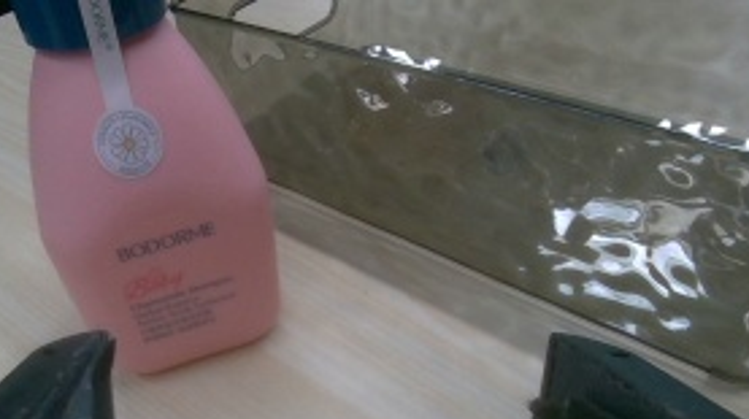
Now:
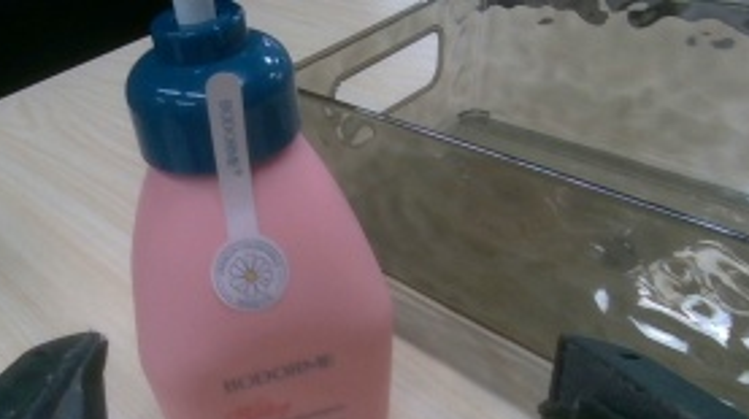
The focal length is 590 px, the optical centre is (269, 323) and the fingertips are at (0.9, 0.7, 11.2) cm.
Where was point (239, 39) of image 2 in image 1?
out of view
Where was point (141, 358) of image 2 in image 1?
[41, 235]
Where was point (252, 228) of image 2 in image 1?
[127, 100]
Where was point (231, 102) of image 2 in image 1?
out of view
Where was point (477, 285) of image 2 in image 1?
[365, 190]
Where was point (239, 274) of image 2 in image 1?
[118, 143]
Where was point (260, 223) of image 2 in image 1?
[134, 95]
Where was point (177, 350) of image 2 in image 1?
[71, 220]
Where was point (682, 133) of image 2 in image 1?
[547, 55]
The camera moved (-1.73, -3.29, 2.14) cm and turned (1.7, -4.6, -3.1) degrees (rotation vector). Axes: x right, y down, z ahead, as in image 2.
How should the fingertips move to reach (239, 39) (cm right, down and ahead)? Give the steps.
In image 1: out of view, so can't triangulate
Depth by eye ≈ 11.9 cm
Right of the camera = (x - centre x) · depth / focal length = (239 - 269) · 11.9 / 590 = -0.6 cm
Down from the camera = (y - centre y) · depth / focal length = (39 - 323) · 11.9 / 590 = -5.7 cm
From the fingertips = (right, down, depth) - fingertips = (-0.6, -5.7, 11.9) - (0.9, 0.7, 11.2) = (-1.5, -6.4, 0.7) cm
Between the fingers? no
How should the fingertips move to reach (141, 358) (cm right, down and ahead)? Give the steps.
In image 1: (41, 235)
Lens distortion: small
Without the rotation = (41, 235) rotated by (-1.7, 4.6, 3.1) degrees = (99, 244)
Shift in y = 244 - 358 = -114 px
Pixels from centre = 244 - 323 = -79 px
Depth = (focal length · move down - pixels from centre · move ahead) / shift = (590 · (-3.29) - (-79) · 2.14) / (-114) = (-1941.1 - (-169.06)) / (-114) = -1772.04 / (-114) = 15.5 cm
Right of the camera = (x - centre x) · depth / focal length = (141 - 269) · 15.5 / 590 = -3.4 cm
Down from the camera = (y - centre y) · depth / focal length = (358 - 323) · 15.5 / 590 = 0.9 cm
From the fingertips = (right, down, depth) - fingertips = (-3.4, 0.9, 15.5) - (0.9, 0.7, 11.2) = (-4.3, 0.2, 4.3) cm
Between the fingers? no
